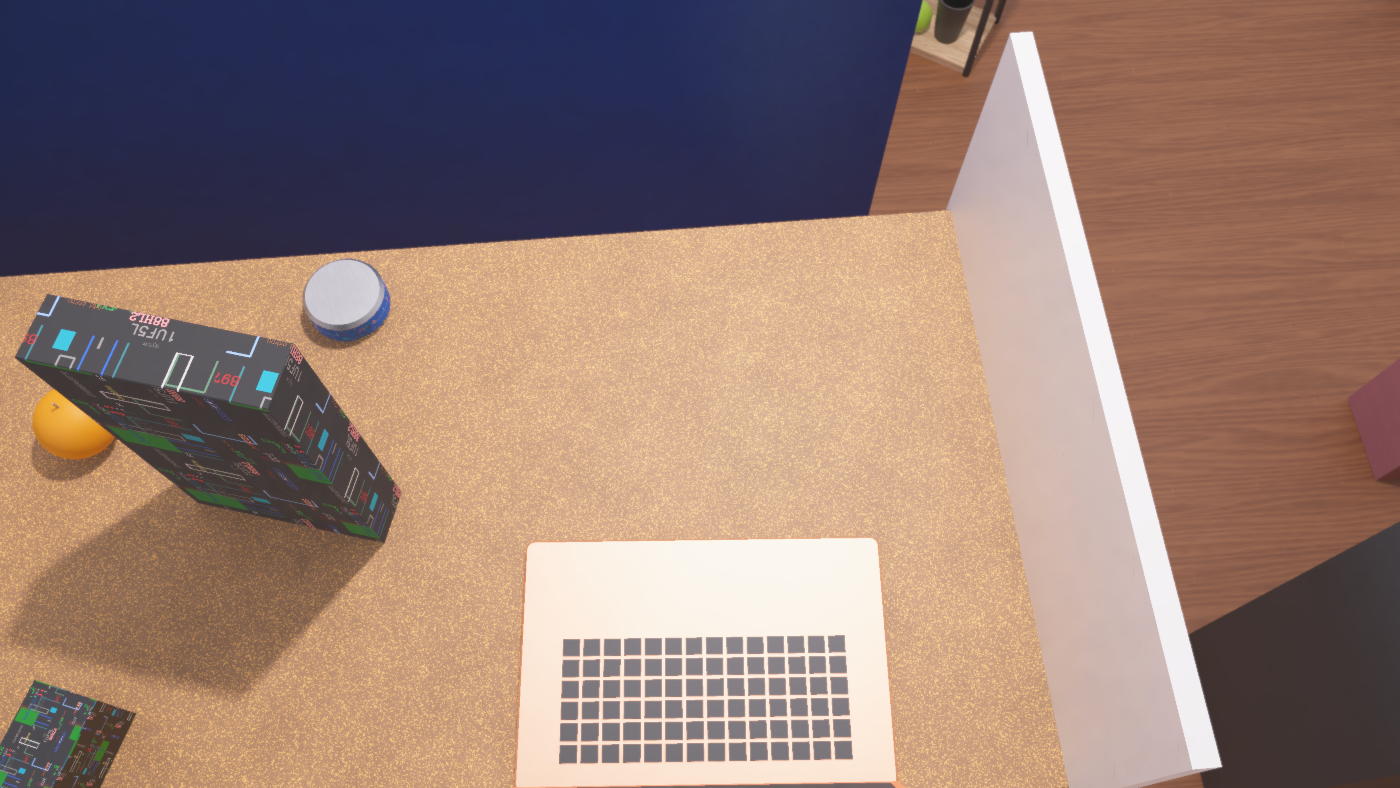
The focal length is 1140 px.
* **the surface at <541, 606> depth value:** 107.4 centimeters
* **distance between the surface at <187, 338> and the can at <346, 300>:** 35.6 centimeters
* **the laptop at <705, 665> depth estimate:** 105.2 centimeters
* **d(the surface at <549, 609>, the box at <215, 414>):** 36.8 centimeters
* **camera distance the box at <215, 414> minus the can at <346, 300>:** -33.7 centimeters
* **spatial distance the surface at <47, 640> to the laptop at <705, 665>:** 62.1 centimeters
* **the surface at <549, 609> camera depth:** 107.2 centimeters
